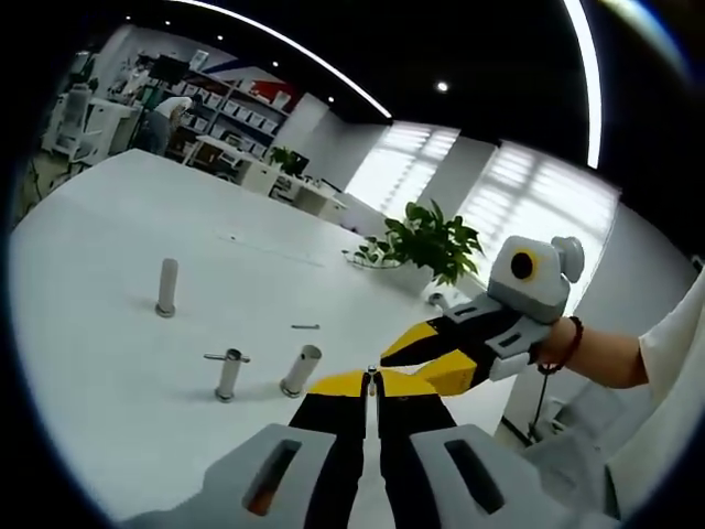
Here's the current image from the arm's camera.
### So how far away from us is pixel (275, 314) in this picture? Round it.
Looks like 33 cm.

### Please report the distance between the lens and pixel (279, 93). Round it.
It's about 375 cm away.

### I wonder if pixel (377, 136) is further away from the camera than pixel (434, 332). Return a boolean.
true

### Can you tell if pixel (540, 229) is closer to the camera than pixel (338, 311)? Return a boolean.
false

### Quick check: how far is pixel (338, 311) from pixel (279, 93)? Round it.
They're about 545 cm apart.

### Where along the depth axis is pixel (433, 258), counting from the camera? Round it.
That's 84 cm.

